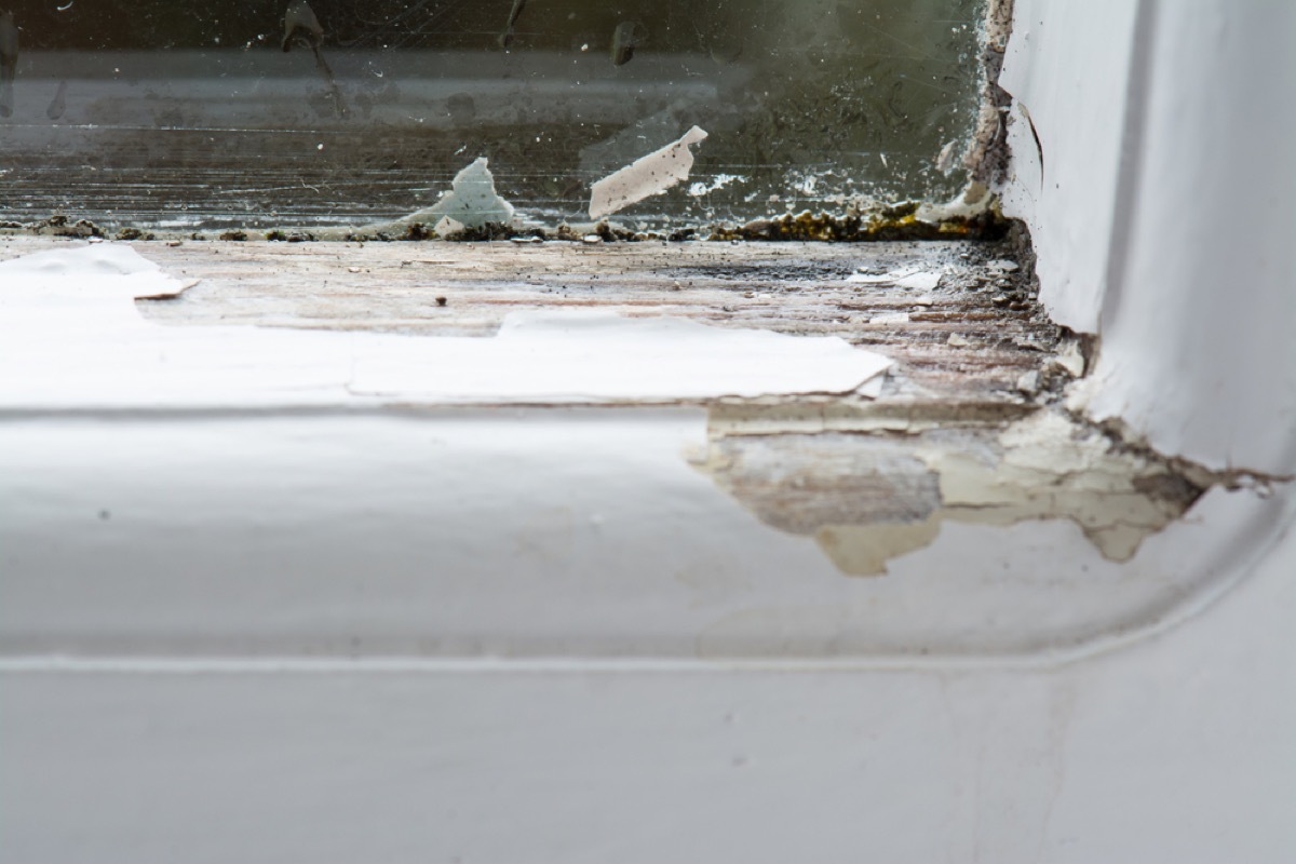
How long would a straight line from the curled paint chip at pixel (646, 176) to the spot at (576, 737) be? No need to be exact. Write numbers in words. seven centimetres
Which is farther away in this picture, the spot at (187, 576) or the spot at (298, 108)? the spot at (298, 108)
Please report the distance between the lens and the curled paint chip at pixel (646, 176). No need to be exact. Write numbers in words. thirteen centimetres
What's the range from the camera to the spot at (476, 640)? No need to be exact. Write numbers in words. nine centimetres
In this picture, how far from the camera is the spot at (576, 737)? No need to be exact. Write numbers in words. nine centimetres
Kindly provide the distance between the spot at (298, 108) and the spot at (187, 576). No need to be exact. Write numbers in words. seven centimetres
